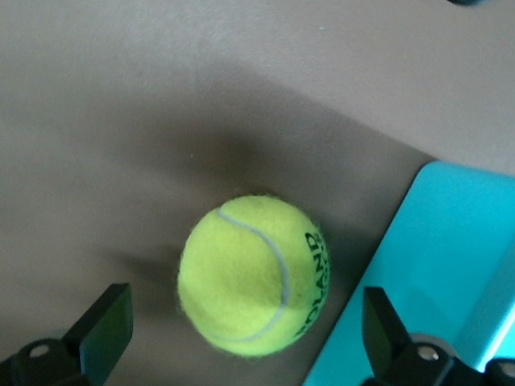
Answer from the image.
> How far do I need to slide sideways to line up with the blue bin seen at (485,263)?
85 millimetres right
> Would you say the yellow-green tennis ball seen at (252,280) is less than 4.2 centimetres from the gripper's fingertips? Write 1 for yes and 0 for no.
1
